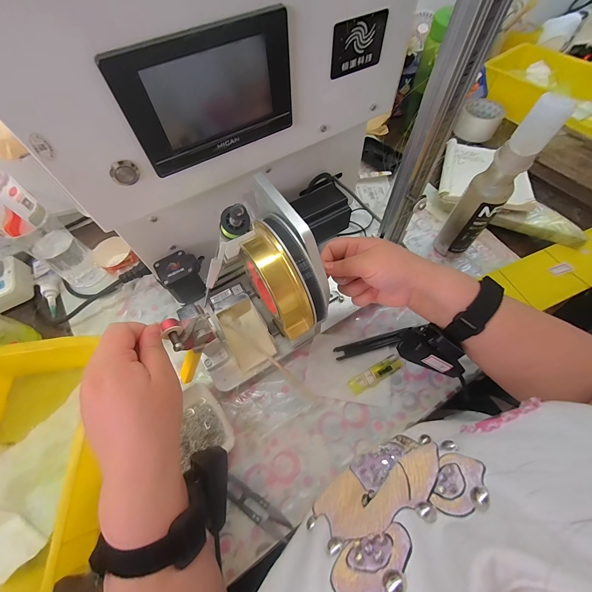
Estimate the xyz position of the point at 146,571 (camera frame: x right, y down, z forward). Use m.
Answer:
(-0.104, 0.191, 0.191)

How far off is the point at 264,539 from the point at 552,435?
0.291 metres

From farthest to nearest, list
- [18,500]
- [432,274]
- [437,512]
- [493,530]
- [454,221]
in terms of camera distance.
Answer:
[454,221]
[18,500]
[432,274]
[437,512]
[493,530]

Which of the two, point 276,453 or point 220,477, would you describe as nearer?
point 220,477

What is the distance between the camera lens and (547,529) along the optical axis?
0.492 feet

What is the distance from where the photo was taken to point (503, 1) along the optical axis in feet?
0.627

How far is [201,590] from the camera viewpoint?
0.702 feet

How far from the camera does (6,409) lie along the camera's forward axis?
364 mm

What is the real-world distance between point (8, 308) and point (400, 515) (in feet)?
1.847

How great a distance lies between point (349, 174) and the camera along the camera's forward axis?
42.7 centimetres

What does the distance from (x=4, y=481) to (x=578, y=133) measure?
0.946 m

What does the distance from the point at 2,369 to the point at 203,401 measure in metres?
0.261

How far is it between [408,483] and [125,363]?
245 millimetres

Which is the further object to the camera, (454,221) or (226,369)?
(454,221)

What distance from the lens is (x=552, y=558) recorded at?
14.0cm

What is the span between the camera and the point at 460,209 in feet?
1.316

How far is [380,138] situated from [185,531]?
2.363ft

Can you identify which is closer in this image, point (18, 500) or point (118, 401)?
point (118, 401)

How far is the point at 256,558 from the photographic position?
29.3 centimetres

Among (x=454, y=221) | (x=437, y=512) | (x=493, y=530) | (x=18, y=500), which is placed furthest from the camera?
(x=454, y=221)

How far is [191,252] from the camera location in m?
0.353

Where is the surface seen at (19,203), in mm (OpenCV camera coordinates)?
(-331, -111, 328)

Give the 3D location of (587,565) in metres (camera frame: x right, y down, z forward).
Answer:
(0.141, 0.131, 0.133)
